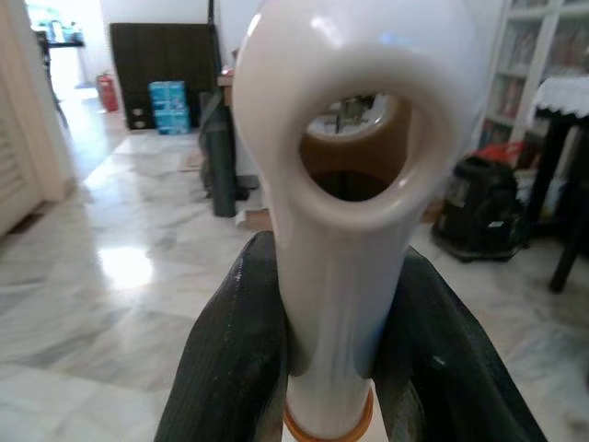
distance from camera to the surface at (x=457, y=85): 7 cm
the surface at (x=288, y=410) camera range: 8 cm
depth of the surface at (x=294, y=354): 7 cm
distance from camera to the surface at (x=340, y=81): 6 cm
